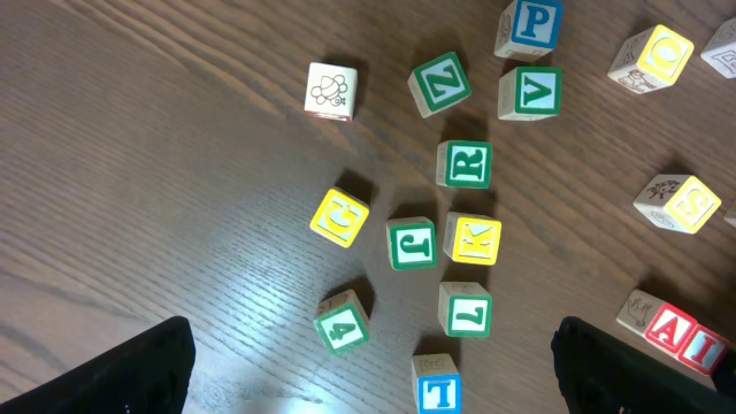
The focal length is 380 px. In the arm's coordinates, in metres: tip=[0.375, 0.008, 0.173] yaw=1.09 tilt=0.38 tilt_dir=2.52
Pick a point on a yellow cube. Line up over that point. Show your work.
Yellow cube: at (340, 214)
Going straight down, the gripper lands at: (356, 240)
Gap right in the picture ≈ -0.010 m
Gap up in the picture ≈ 0.017 m
Picture right, in the arm's axes = (cos(yaw), sin(yaw)) = (cos(1.09), sin(1.09)) = (0.462, 0.887)
Picture up, in the arm's axes = (-sin(yaw), cos(yaw)) = (-0.887, 0.462)
Move = gap right × picture right + gap up × picture up = -0.010 × (0.462, 0.887) + 0.017 × (-0.887, 0.462) = (-0.020, -0.001) m
Target = tip + move = (0.375, 0.008) + (-0.020, -0.001) = (0.355, 0.007) m
Length of the move = √((-0.020)² + (-0.001)²) = 0.02002 m
Lined up to begin with (within 0.02 m)? 0.02002 ≥ 0.02, so no
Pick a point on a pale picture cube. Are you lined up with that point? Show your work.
Pale picture cube: at (679, 202)
Going straight down, the gripper lands at: (356, 240)
Gap right in the picture ≈ 0.217 m
Gap up in the picture ≈ 0.027 m
Picture right, in the arm's axes = (cos(yaw), sin(yaw)) = (cos(1.09), sin(1.09)) = (0.462, 0.887)
Picture up, in the arm's axes = (-sin(yaw), cos(yaw)) = (-0.887, 0.462)
Move = gap right × picture right + gap up × picture up = 0.217 × (0.462, 0.887) + 0.027 × (-0.887, 0.462) = (0.076, 0.205) m
Target = tip + move = (0.375, 0.008) + (0.076, 0.205) = (0.451, 0.213) m
Length of the move = √(0.076² + 0.205²) = 0.219 m
Lined up (within 0.02 m)? 0.219 ≥ 0.02, so no
